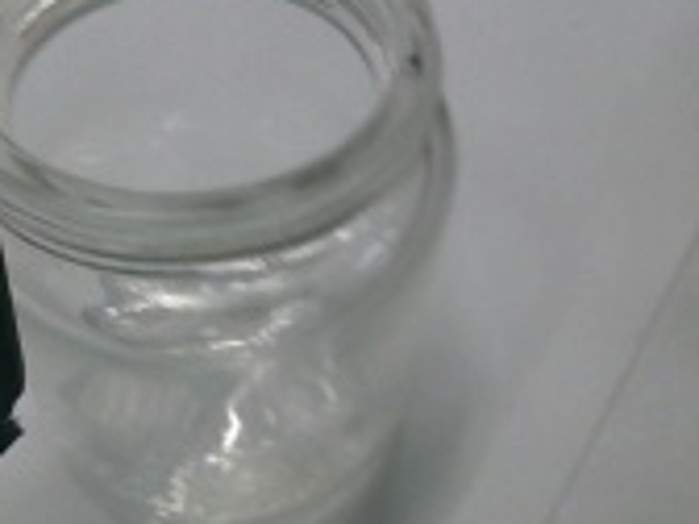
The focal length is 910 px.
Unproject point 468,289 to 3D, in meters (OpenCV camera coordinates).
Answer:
(0.029, 0.007, 0.216)

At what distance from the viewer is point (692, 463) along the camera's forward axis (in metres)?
0.193

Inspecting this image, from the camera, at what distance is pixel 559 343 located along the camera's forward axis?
209 mm

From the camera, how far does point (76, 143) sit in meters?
0.233

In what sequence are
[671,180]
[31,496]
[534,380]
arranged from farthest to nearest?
[671,180], [534,380], [31,496]

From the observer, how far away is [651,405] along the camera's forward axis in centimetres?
20.1

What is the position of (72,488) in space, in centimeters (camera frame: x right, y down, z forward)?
(-5.5, 4.6, 18.2)

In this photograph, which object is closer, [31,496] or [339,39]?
[31,496]

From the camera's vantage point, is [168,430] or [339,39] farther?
[339,39]

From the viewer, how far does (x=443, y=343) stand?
0.207 meters

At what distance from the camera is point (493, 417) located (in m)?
0.197

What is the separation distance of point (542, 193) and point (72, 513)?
137 mm

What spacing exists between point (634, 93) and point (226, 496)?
163mm

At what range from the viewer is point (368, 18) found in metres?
0.264

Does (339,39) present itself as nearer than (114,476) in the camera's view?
No

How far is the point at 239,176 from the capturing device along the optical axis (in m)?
0.230

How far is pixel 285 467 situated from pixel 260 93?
0.107m

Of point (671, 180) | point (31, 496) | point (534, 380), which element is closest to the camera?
point (31, 496)

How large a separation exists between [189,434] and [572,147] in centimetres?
12.8

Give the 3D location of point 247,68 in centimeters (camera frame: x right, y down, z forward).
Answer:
(-2.8, -5.3, 25.3)

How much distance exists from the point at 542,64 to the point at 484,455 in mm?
125

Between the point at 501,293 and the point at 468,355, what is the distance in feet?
0.064

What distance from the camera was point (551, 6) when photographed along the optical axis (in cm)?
27.8
